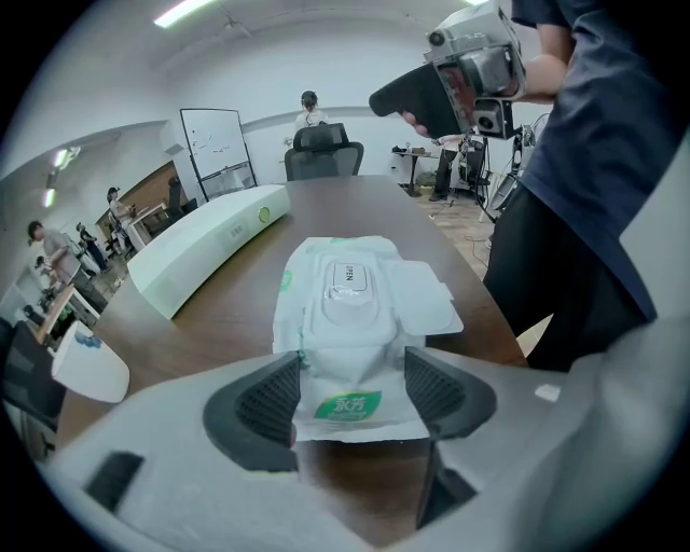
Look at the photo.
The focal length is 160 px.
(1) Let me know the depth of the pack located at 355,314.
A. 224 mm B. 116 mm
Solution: B
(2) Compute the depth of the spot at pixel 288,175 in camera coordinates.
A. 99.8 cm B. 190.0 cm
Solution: A
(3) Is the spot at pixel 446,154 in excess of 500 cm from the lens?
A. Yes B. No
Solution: B
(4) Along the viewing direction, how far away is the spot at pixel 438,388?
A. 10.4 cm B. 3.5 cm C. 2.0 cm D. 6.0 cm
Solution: D
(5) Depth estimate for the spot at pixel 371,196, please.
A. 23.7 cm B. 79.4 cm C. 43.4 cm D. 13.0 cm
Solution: C
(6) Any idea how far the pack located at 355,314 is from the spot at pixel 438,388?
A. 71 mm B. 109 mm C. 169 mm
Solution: A
